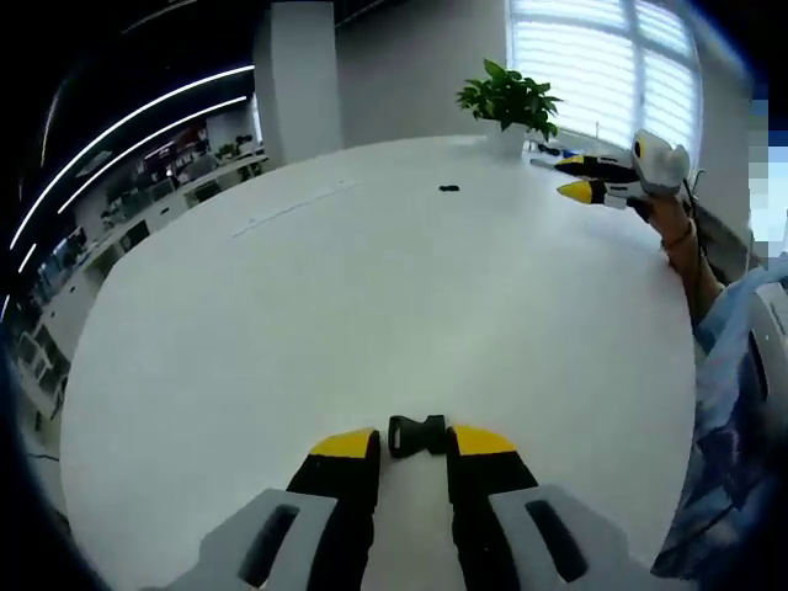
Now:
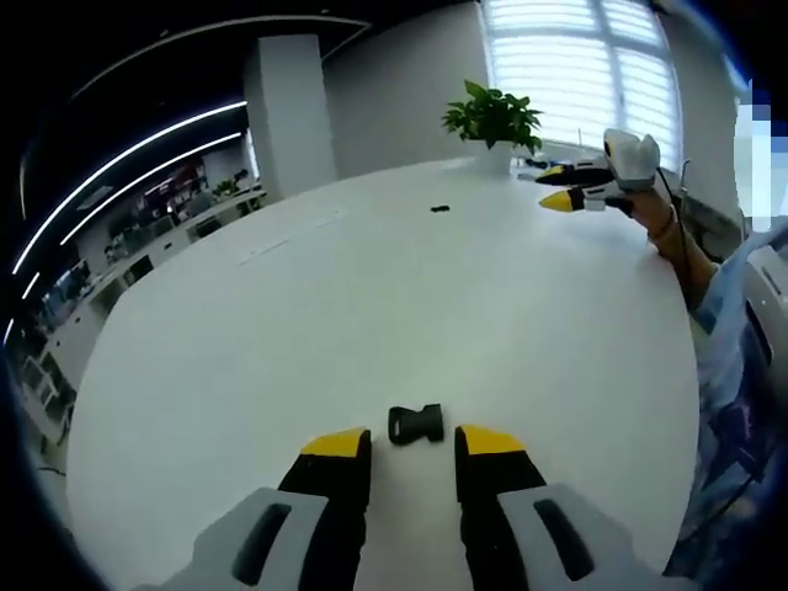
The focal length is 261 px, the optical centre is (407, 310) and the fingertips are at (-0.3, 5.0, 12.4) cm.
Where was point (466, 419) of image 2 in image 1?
[460, 420]
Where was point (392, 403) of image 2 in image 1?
[393, 410]
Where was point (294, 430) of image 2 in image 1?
[294, 425]
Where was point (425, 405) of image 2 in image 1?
[428, 416]
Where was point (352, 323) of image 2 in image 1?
[350, 312]
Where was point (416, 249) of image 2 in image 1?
[422, 232]
